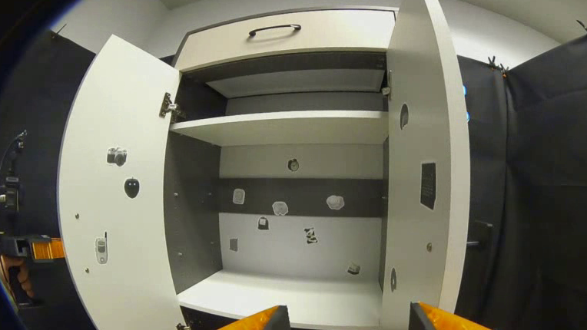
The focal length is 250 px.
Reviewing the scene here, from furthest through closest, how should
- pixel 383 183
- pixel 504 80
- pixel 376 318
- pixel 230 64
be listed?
pixel 504 80 > pixel 383 183 > pixel 230 64 > pixel 376 318

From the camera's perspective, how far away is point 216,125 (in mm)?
499

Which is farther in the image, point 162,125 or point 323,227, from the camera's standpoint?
point 323,227

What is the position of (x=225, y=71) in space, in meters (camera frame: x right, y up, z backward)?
(-0.172, 0.254, -0.541)

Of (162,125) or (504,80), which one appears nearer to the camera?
(162,125)

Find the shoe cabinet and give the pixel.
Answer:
(284, 145)

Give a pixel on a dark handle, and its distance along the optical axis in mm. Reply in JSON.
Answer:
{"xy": [273, 28], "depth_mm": 458}

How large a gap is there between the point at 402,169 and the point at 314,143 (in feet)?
1.406

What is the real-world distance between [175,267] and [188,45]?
0.594 meters

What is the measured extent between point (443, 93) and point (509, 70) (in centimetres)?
126.2

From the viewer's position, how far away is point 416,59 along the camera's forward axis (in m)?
0.219

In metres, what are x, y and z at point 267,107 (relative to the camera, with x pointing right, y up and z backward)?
(-0.085, 0.201, -0.748)

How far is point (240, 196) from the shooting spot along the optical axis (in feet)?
2.455

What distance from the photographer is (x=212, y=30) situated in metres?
0.502

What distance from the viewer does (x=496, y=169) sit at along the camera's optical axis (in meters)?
0.799

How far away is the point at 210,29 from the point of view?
50.4 cm

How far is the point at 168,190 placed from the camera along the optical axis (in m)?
0.508

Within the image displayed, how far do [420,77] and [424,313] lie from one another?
0.758 feet

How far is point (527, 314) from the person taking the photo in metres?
0.429
